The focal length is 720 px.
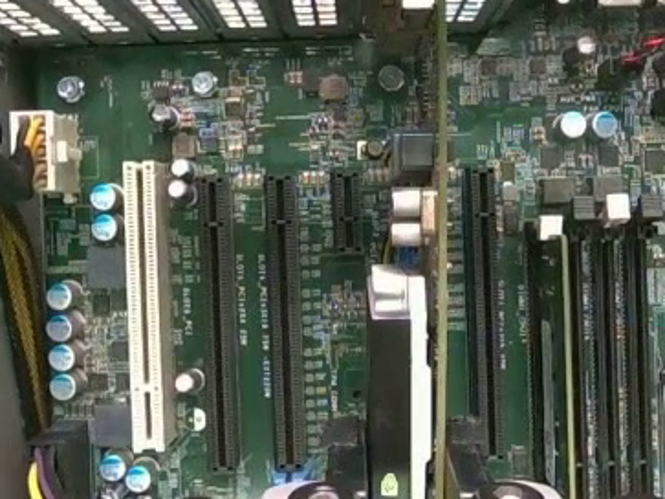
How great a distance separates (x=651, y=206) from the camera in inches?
8.12

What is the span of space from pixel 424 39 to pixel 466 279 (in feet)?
0.244

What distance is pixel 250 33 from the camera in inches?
8.59

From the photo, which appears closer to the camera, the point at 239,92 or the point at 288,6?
the point at 288,6

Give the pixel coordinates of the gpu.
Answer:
[398,391]

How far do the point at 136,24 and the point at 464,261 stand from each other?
0.393 ft

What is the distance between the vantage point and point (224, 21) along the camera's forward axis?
0.673ft

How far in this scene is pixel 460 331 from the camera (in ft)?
0.742

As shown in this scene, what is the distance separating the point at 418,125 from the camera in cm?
22.6

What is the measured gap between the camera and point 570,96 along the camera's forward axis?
22.4 centimetres

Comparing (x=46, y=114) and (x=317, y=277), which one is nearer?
(x=46, y=114)

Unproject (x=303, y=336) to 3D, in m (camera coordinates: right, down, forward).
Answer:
(-0.009, 0.027, 0.229)

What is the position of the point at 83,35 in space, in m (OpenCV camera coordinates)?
(-0.074, -0.063, 0.215)

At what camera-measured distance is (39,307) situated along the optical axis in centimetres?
22.4

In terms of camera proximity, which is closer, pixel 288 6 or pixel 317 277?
pixel 288 6

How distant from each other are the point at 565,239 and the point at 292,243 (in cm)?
8.3

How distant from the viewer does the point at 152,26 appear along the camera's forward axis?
0.683 ft

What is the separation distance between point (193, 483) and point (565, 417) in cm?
11.8
